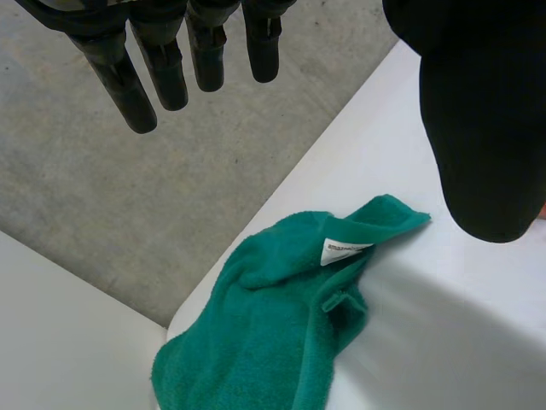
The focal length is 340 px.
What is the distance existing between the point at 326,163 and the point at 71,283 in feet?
1.621

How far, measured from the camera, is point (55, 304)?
52.1 cm

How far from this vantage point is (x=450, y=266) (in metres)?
0.246

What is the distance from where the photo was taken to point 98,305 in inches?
23.25

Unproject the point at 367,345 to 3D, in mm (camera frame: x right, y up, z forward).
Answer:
(71, -105, 255)

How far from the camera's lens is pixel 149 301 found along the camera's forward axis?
67.7cm

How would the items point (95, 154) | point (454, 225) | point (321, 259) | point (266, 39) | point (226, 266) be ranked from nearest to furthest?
point (266, 39)
point (454, 225)
point (321, 259)
point (226, 266)
point (95, 154)

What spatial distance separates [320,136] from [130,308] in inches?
20.49

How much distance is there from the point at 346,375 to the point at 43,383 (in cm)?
37.0

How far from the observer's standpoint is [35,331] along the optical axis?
17.82 inches

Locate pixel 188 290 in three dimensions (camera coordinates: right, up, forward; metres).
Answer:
(-0.177, -0.171, 0.692)

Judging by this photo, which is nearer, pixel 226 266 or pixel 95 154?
pixel 226 266

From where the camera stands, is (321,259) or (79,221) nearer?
(321,259)

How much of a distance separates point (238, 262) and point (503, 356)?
30.4 cm

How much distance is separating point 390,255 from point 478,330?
0.336 feet

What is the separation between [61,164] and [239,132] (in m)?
0.322

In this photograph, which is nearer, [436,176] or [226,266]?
[436,176]

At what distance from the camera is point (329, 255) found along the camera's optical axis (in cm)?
29.9

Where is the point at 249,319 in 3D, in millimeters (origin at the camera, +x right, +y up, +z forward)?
(-26, -118, 354)

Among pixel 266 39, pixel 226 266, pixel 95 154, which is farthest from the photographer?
pixel 95 154

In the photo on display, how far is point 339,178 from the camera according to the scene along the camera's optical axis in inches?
19.06

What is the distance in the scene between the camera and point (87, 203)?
2.000ft

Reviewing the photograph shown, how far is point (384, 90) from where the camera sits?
0.575m
